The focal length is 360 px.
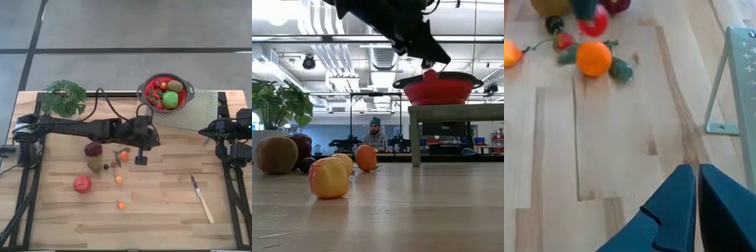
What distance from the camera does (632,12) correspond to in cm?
54.0

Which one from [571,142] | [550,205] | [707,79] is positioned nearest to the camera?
[550,205]

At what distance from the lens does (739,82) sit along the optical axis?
27.2 cm

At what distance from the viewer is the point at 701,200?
9.2cm

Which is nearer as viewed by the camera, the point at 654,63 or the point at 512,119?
the point at 512,119

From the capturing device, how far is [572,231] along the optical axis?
0.336 m

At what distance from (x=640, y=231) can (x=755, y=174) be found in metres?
0.174

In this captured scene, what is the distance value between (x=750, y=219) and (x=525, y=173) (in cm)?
33.1

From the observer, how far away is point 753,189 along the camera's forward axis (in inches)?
8.57

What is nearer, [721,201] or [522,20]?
[721,201]

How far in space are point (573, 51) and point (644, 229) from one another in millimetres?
428

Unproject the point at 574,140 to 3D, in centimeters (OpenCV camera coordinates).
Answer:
(-5.9, 1.6, 39.7)

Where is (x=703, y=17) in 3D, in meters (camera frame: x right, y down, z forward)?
(0.113, -0.168, 0.541)

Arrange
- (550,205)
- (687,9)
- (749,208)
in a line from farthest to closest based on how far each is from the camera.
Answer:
1. (687,9)
2. (550,205)
3. (749,208)

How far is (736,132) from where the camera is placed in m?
0.408

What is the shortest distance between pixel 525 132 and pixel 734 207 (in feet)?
1.167

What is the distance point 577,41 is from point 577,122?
0.136 metres

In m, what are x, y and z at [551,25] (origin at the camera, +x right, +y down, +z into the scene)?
(-0.104, -0.135, 0.494)

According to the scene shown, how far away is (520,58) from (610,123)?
149mm

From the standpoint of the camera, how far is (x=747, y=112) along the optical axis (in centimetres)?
25.3

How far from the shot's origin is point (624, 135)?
403 mm

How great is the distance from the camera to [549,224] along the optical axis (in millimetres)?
340

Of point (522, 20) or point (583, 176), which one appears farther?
point (522, 20)
